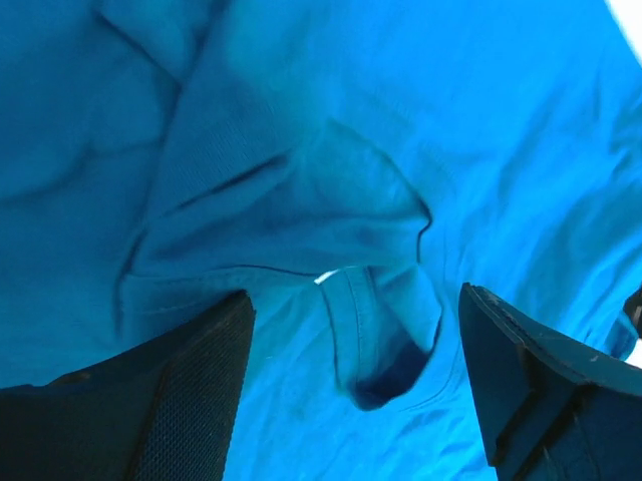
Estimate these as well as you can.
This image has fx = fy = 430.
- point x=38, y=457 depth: 2.1 inches
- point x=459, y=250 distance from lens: 8.4 inches
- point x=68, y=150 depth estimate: 5.0 inches
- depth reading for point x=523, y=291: 8.8 inches
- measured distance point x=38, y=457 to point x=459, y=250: 7.5 inches
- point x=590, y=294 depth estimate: 8.6 inches
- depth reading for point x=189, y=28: 4.9 inches
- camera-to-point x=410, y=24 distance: 6.5 inches
